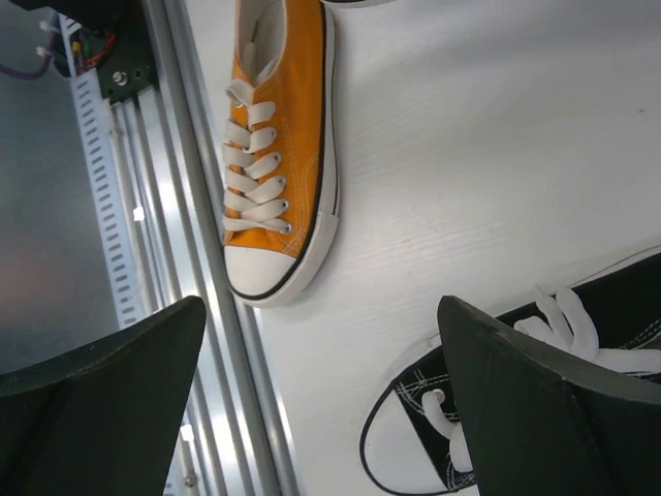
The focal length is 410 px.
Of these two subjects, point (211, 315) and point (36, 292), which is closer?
point (211, 315)

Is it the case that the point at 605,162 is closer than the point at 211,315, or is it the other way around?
the point at 605,162

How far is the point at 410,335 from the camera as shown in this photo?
298mm

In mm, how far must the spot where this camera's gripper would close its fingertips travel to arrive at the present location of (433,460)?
160

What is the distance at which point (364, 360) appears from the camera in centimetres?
31.2

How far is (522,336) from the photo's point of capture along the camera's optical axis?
0.342 ft

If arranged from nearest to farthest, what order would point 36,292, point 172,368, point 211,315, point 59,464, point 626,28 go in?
point 59,464
point 172,368
point 626,28
point 211,315
point 36,292

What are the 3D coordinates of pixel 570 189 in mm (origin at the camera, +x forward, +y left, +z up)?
(257, -154, 39)

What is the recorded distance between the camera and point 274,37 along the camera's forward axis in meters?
0.283

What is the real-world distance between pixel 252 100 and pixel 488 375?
0.223m

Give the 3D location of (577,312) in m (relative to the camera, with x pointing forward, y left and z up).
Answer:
(0.201, -0.124, -0.031)

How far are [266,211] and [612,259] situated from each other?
226 mm

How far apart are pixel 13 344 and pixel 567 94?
24.71 inches

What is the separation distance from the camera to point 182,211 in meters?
0.383

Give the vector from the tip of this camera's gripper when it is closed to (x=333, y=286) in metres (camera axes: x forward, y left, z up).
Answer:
(0.174, -0.006, -0.008)

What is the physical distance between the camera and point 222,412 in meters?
0.364

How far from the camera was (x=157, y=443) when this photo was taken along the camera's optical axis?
0.352 ft

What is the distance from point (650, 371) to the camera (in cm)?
18.0

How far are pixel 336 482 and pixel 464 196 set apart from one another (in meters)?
0.243

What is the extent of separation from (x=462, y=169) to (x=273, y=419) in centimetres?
25.5

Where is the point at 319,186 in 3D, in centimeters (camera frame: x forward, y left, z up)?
(29.8, 0.8, 4.8)

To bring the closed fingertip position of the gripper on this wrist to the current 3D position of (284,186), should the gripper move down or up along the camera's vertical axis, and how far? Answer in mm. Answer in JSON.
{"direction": "up", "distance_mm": 67}

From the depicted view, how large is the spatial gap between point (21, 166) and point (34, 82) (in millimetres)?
101

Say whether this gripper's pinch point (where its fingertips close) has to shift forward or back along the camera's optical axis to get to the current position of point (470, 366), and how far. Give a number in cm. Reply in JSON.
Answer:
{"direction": "back", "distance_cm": 3.1}

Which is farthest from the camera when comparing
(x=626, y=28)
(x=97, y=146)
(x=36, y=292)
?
(x=36, y=292)

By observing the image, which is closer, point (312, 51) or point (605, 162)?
point (605, 162)

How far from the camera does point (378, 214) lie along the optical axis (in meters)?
0.308
